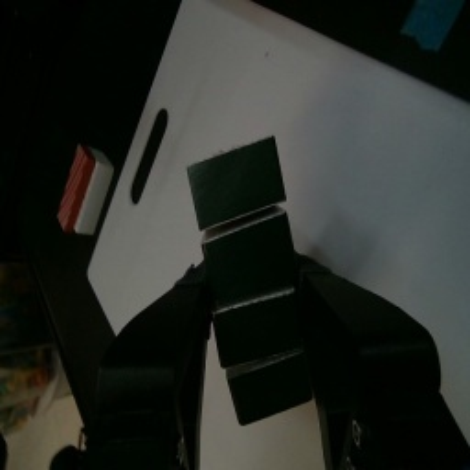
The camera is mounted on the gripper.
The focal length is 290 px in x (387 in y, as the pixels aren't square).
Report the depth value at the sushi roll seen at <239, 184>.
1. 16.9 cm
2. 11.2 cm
2. 11.2 cm
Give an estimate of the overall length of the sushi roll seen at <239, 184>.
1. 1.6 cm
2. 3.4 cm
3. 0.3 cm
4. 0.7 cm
2. 3.4 cm
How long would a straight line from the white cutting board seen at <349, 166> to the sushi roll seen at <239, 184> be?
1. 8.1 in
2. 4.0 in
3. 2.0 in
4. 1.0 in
2. 4.0 in
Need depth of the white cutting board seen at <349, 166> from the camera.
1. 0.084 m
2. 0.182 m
2. 0.182 m
